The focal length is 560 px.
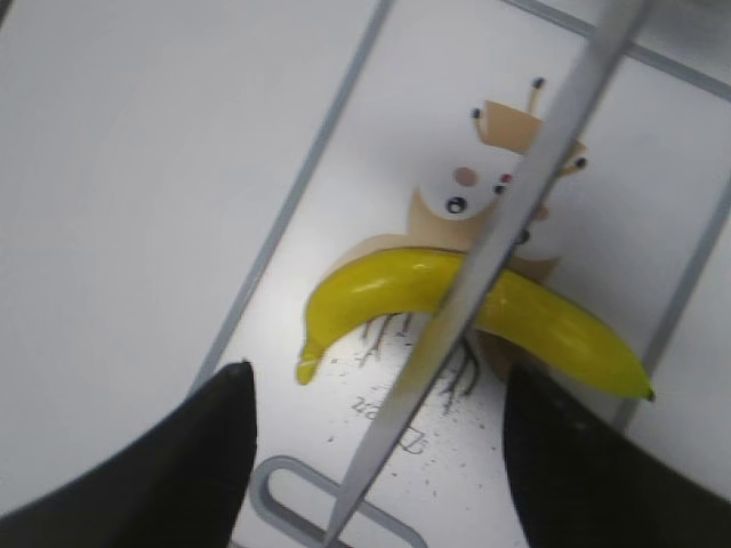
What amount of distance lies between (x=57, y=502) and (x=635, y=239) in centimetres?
31.0

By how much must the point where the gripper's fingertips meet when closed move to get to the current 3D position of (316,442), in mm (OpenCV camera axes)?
(-32, 74, 204)

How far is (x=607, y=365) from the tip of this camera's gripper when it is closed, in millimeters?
200

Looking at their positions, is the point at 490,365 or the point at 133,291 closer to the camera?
the point at 490,365

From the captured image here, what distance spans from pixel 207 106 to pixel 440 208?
15.2 centimetres

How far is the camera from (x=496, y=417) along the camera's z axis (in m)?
0.32

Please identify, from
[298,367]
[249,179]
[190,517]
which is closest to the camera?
[190,517]

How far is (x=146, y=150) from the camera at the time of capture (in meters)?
0.34

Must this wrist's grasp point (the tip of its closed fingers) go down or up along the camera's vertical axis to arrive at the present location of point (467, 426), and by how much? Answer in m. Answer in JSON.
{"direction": "down", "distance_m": 0.063}

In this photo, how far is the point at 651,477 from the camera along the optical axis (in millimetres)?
77

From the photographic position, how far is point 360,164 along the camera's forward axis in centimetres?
32.6

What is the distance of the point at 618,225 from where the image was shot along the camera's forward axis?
0.32 m

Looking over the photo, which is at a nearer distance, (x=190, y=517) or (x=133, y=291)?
(x=190, y=517)

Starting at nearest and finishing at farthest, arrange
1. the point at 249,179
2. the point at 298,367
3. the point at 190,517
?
the point at 190,517 → the point at 298,367 → the point at 249,179

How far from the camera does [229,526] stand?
10.4cm

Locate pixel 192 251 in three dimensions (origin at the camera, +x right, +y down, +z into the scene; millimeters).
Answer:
(-106, -3, 337)

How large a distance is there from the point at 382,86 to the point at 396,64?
0.01 metres

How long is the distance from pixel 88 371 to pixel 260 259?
12.6cm

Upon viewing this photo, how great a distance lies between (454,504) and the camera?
1.038 feet

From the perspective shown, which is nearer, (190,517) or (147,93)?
(190,517)

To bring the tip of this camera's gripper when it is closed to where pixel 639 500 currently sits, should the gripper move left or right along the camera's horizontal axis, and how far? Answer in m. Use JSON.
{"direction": "right", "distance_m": 0.031}

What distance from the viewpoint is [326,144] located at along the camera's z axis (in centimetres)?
32.9

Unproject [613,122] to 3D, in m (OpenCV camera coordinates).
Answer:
(0.137, -0.075, 0.316)

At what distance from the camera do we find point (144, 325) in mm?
339

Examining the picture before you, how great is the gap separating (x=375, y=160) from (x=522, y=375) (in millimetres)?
231

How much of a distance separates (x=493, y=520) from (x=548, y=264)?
0.478 feet

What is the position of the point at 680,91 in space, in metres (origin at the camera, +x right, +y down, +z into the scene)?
(0.172, -0.092, 0.314)
